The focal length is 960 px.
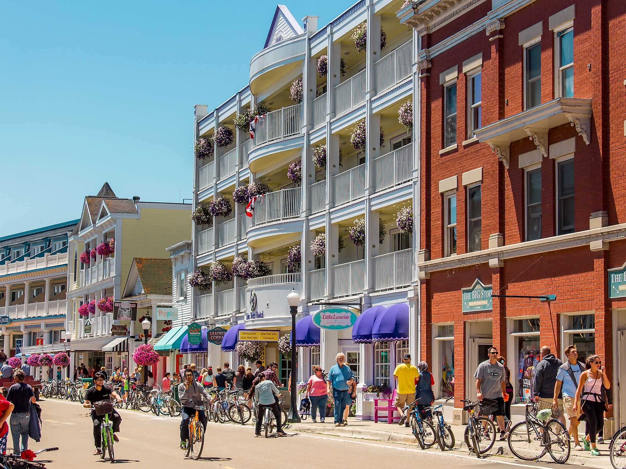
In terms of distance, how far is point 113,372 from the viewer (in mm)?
60181

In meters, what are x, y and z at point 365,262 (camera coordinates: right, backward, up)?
(1.63, -29.80, -0.86)

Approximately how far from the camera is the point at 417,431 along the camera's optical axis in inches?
725

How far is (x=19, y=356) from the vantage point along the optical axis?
73707mm

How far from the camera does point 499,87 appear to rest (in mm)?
23232

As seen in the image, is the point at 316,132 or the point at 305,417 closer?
the point at 305,417

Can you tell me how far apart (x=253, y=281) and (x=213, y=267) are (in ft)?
18.0

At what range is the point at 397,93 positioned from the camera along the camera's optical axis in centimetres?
2848

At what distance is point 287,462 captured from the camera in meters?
16.2

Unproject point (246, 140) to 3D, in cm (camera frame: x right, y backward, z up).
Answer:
(-286, -4080, 400)

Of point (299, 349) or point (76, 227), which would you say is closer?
point (299, 349)

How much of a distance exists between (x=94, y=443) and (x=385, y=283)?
34.8 feet

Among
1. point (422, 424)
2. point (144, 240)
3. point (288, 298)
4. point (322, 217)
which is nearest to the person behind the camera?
point (422, 424)

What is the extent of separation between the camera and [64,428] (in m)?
27.4

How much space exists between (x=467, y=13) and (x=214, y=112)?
68.3 feet

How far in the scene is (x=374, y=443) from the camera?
2015 centimetres

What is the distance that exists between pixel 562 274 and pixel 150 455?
943 cm

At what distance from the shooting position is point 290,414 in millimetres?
26790

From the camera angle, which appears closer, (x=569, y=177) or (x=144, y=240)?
(x=569, y=177)

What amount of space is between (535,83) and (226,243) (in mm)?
22051

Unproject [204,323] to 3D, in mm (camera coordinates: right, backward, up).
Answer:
(-4958, -43614, -4074)

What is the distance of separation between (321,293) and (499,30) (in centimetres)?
1264

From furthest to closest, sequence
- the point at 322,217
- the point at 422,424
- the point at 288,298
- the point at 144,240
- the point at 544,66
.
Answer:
the point at 144,240, the point at 322,217, the point at 288,298, the point at 544,66, the point at 422,424
